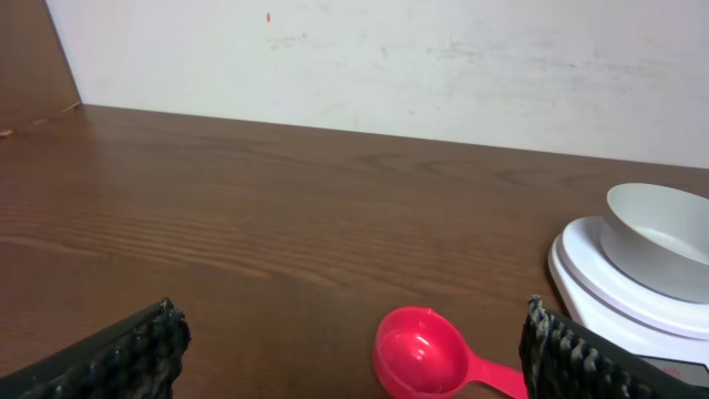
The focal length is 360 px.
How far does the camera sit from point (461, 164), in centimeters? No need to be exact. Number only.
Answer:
53
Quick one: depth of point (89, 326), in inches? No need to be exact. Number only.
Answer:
10
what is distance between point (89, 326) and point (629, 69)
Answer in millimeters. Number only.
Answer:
700
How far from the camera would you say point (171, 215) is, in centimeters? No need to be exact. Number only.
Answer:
38
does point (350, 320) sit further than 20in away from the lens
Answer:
Nope
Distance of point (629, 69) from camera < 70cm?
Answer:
Yep
